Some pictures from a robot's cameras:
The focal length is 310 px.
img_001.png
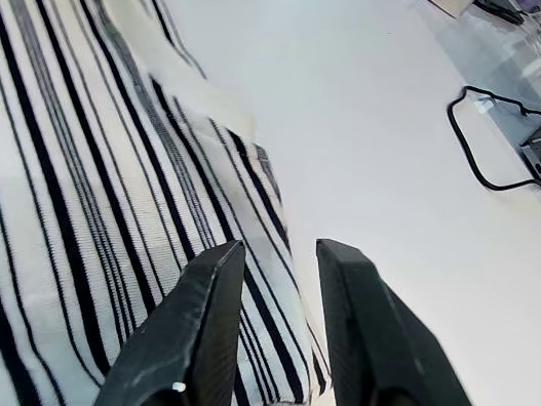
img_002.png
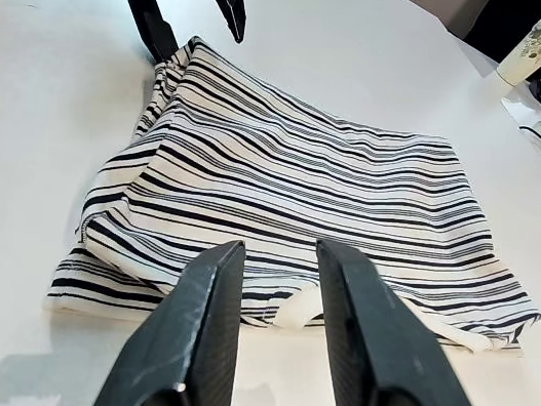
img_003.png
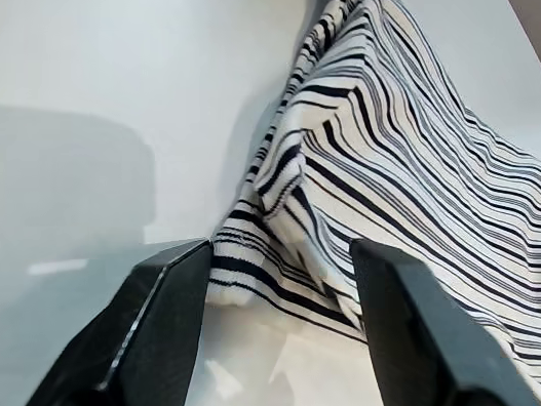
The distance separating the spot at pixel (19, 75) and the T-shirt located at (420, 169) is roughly 20.7 centimeters.
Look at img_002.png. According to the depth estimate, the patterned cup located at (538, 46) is 69.5 centimeters from the camera.
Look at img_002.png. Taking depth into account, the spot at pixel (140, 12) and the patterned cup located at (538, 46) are 85.0 centimeters apart.
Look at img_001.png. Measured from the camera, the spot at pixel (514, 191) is 34.3 centimeters away.
